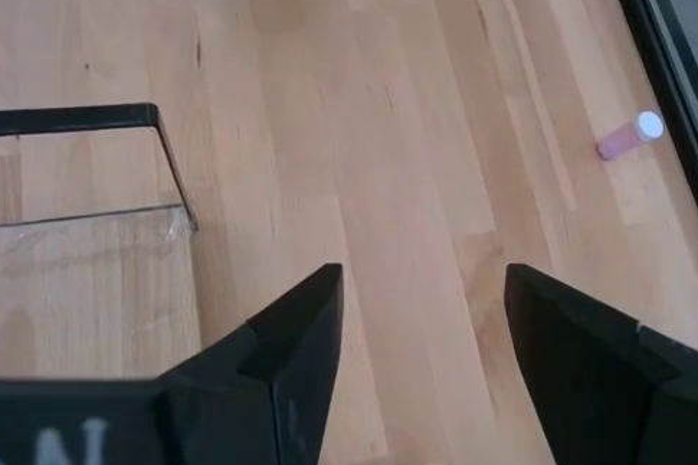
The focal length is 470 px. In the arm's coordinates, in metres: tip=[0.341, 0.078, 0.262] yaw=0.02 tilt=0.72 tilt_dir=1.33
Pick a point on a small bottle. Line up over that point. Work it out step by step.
Small bottle: at (644, 128)
Spot straight below the gripper: (310, 347)
Offset right in the image ≈ 0.290 m
Offset up in the image ≈ 0.191 m
Image right, in the arm's axes = (cos(yaw), sin(yaw)) = (cos(0.02), sin(0.02)) = (1.000, 0.020)
Image up, in the arm's axes = (-sin(yaw), cos(yaw)) = (-0.020, 1.000)
Move = offset right · image right + offset up · image up = 0.290 · (1.000, 0.020) + 0.191 · (-0.020, 1.000) = (0.286, 0.197) m
Goal = tip + move = (0.341, 0.078) + (0.286, 0.197) = (0.627, 0.275) m
Length of the move = √(0.286² + 0.197²) = 0.347 m
Lined up already (within 0.02 m)? 0.347 ≥ 0.02, so no
